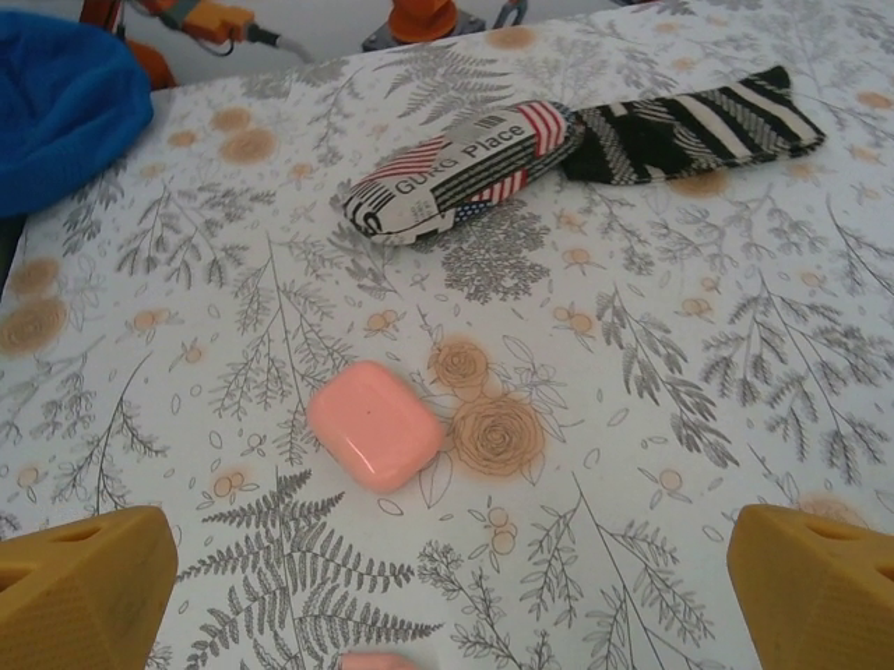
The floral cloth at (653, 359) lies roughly 20.7 centimeters from the fingertips.
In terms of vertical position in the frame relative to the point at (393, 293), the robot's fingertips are further down.
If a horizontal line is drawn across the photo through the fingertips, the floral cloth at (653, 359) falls above it.
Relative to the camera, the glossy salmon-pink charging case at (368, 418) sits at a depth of 24.0 centimeters.
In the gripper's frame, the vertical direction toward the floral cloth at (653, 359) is down.
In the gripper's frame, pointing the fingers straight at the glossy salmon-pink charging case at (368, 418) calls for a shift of 3.6 centimeters to the left and 6.7 centimeters down.
